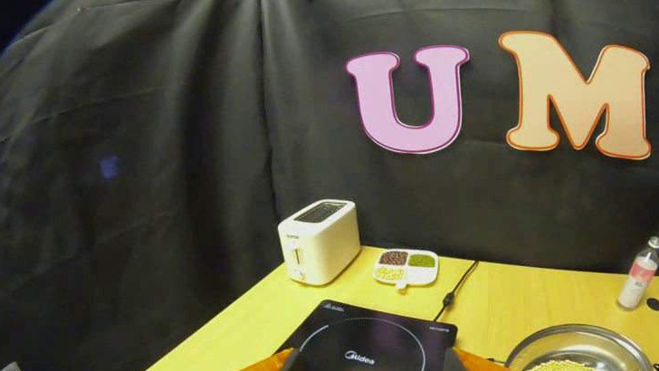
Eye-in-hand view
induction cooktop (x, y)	[373, 368]
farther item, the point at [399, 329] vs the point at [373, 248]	The point at [373, 248].
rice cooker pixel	Not in view.
